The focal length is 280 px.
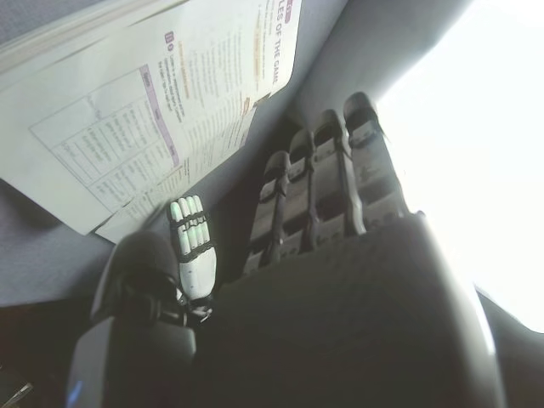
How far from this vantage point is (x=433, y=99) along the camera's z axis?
18.36 inches

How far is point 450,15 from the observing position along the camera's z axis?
383 mm

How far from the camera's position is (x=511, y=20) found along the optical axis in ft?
1.156

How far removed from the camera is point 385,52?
46.2cm

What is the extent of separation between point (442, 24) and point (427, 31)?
0.022 meters

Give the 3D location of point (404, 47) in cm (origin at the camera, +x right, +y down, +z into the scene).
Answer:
(17.9, -26.9, 44.1)

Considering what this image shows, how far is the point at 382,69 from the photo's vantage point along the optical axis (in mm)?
485

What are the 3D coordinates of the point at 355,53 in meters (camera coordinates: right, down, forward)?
(0.114, -0.289, 0.492)

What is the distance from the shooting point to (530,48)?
356 mm

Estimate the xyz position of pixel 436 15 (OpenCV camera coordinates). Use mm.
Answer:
(207, -287, 392)

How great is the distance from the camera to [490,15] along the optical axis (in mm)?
360

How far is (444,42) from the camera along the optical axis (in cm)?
40.7

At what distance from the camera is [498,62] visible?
1.261 ft
